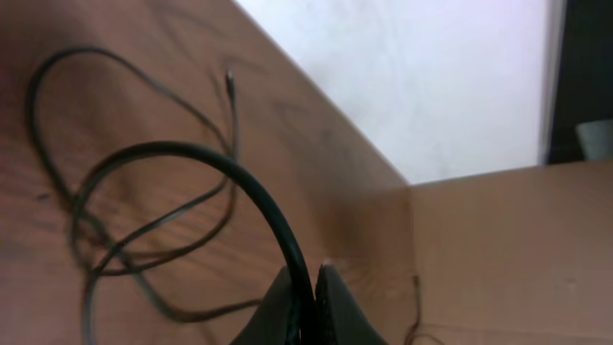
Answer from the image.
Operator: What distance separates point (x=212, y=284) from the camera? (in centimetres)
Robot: 30.9
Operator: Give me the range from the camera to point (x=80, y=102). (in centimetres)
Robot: 23.4
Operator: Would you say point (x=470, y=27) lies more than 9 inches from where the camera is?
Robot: yes
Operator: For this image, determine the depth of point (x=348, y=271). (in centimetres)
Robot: 56.2
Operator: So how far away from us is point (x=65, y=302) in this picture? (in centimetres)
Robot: 20.6
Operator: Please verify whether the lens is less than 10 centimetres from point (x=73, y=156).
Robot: no
